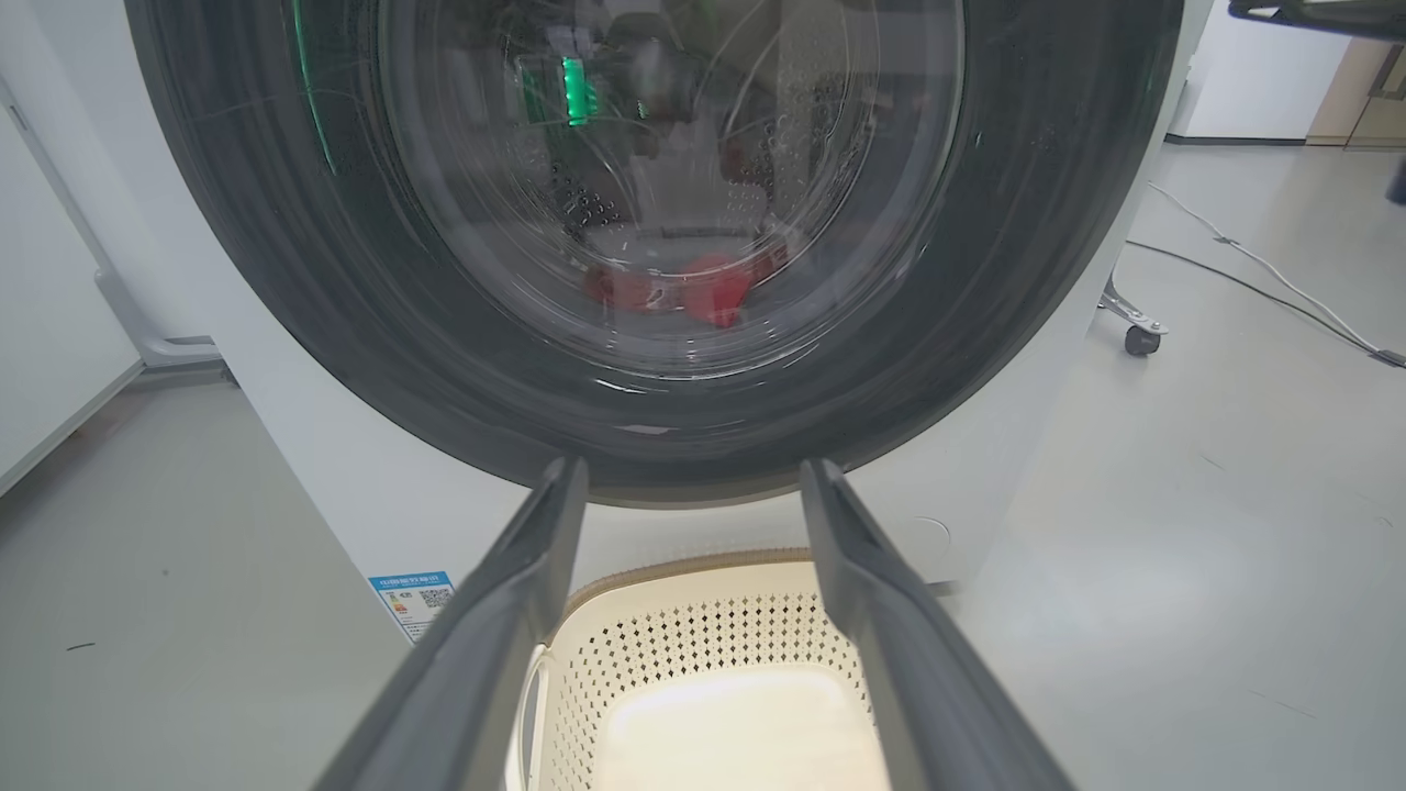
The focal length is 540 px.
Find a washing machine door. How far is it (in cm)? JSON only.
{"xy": [274, 285], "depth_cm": 26.2}
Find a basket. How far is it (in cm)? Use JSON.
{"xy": [704, 643], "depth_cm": 48.3}
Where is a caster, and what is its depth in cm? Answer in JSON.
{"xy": [1137, 335], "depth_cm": 95.6}
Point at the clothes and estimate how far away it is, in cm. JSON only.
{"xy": [710, 291], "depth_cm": 39.6}
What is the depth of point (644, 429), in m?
0.350
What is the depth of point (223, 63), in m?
0.213
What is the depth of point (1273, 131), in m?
2.336
